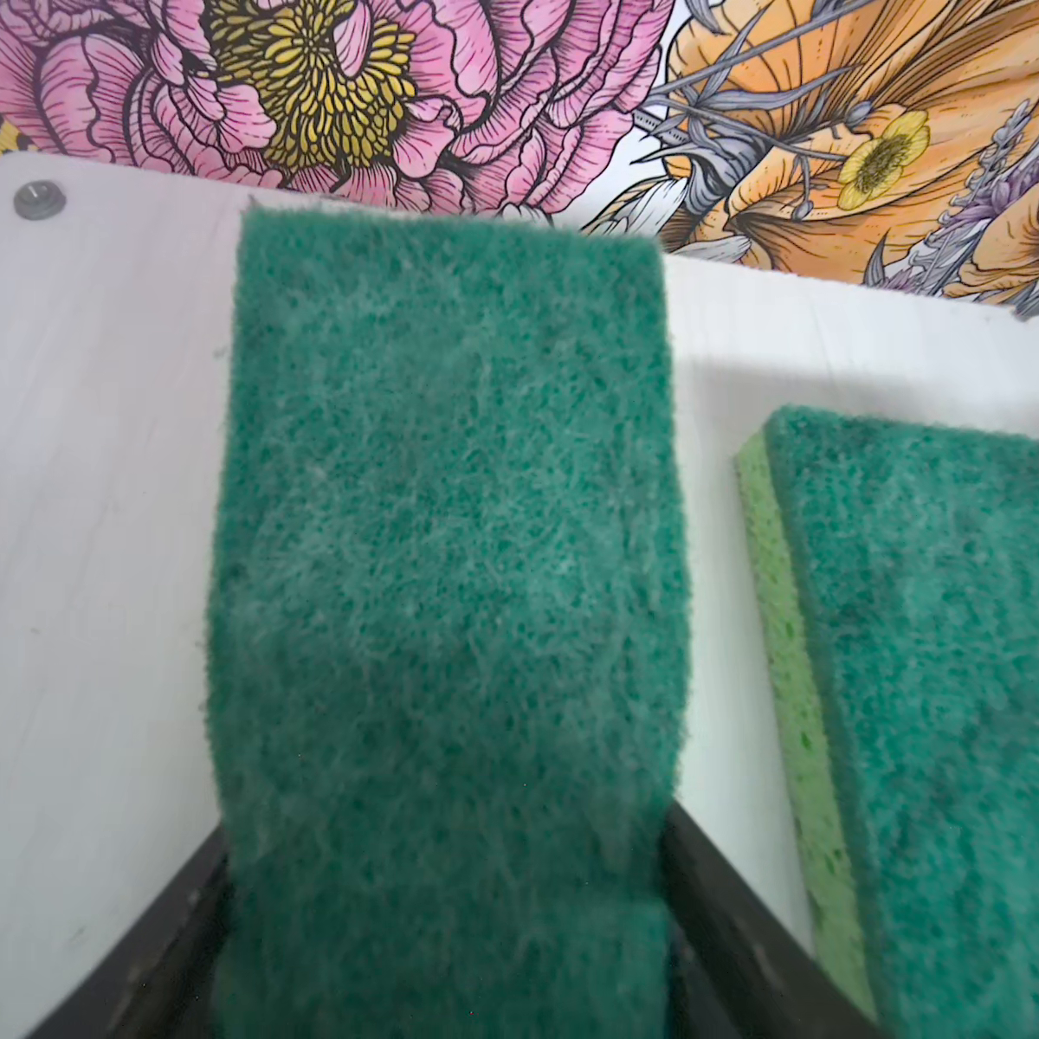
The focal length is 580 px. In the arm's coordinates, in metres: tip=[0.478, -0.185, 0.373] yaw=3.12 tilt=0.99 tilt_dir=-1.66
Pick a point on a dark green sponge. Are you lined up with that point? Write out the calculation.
Dark green sponge: pixel (449, 494)
Where the gripper would land if lowered straight down: (447, 840)
Offset right in the picture ~ -0.004 m
Offset up in the picture ~ 0.040 m
Picture right, in the arm's axes = (cos(yaw), sin(yaw)) = (cos(3.12), sin(3.12)) = (-1.000, 0.022)
Picture up, in the arm's axes = (-sin(yaw), cos(yaw)) = (-0.022, -1.000)
Move = offset right * picture right + offset up * picture up = -0.004 * (-1.000, 0.022) + 0.040 * (-0.022, -1.000) = (0.003, -0.040) m
Goal = tip + move = (0.478, -0.185) + (0.003, -0.040) = (0.481, -0.225) m
Length of the move = sqrt(0.003**2 + (-0.040)**2) = 0.040 m
Lined up (within 0.02 m)? 0.040 >= 0.02, so no
